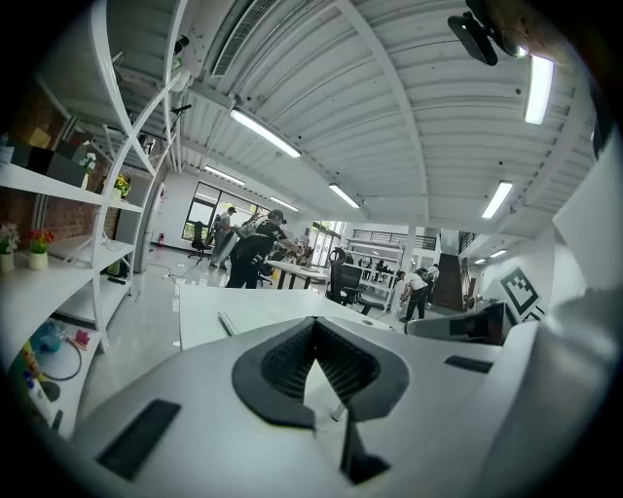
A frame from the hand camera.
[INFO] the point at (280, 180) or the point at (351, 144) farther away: point at (280, 180)
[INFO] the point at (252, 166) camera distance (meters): 3.45
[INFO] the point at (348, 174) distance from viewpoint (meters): 2.93
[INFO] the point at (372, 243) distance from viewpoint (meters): 4.19
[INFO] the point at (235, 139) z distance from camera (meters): 2.41
